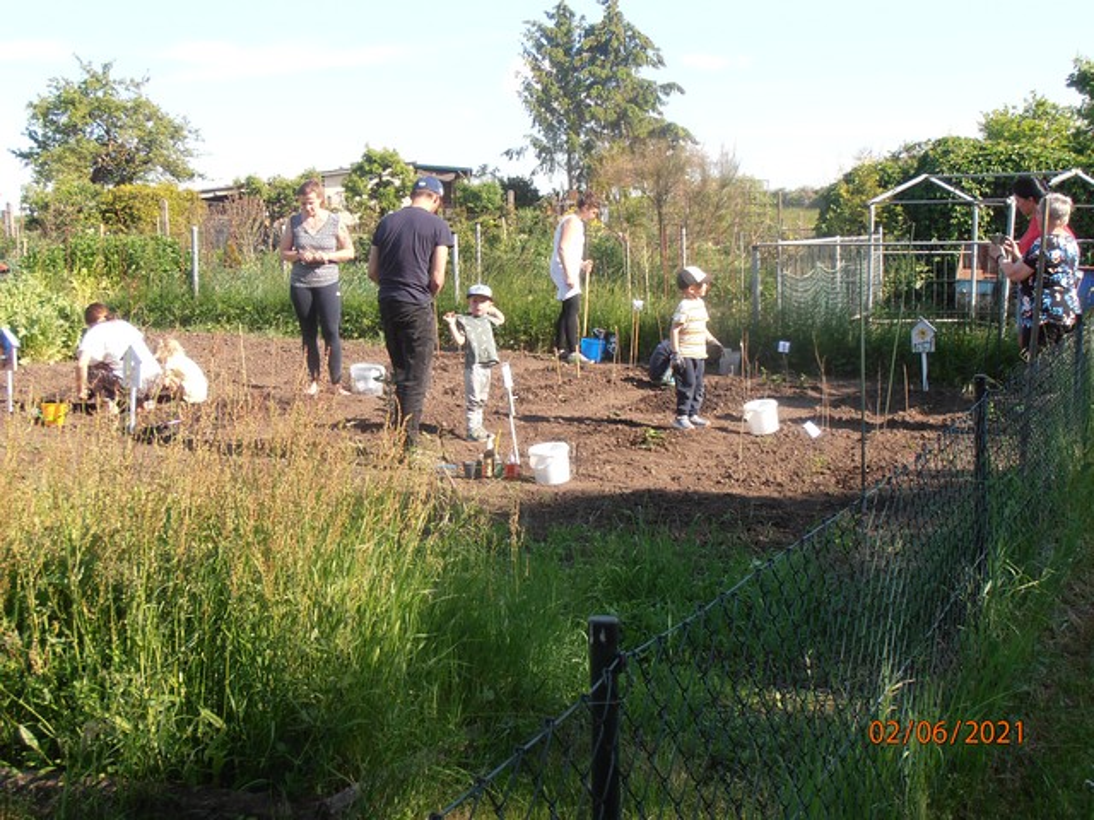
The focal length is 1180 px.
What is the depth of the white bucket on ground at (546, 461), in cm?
694.5
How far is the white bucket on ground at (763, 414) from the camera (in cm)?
903.9
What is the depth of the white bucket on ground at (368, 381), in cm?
1026.6
